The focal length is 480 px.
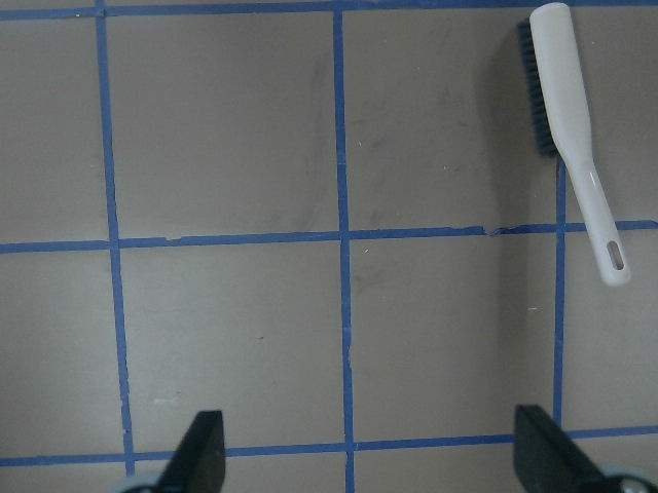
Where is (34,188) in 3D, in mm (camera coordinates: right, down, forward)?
(-316, -58, 497)

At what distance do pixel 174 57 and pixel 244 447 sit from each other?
0.429 meters

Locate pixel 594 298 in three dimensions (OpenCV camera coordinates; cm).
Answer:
(29.2, 6.2, 53.4)

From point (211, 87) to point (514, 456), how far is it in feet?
1.493

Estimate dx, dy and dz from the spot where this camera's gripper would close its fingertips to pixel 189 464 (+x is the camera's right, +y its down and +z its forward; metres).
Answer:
(-0.046, -0.007, -0.046)

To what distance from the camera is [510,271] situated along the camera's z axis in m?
0.527

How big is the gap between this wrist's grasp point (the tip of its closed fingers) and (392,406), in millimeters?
400

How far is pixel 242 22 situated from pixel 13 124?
259mm

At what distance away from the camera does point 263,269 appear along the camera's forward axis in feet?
1.691

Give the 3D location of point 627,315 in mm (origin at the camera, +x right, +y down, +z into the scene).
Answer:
(332, 83, 538)

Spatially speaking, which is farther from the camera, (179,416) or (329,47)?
(179,416)

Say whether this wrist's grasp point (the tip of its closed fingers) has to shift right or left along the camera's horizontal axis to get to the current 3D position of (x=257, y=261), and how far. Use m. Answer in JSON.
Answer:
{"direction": "left", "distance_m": 0.095}

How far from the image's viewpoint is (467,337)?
53.2 centimetres

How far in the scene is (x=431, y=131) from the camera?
508 millimetres

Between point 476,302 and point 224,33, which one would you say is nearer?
point 224,33

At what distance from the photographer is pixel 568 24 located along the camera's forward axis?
456mm

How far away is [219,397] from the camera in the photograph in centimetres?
52.7

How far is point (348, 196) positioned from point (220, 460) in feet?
1.286

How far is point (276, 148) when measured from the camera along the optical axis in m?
0.504

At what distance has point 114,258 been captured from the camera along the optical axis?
508mm

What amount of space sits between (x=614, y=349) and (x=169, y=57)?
23.00 inches

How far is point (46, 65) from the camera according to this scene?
48.5 cm

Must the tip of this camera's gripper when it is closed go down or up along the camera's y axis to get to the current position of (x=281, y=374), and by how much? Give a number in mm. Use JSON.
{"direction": "down", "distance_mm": 86}

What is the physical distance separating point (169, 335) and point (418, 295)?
0.277 metres
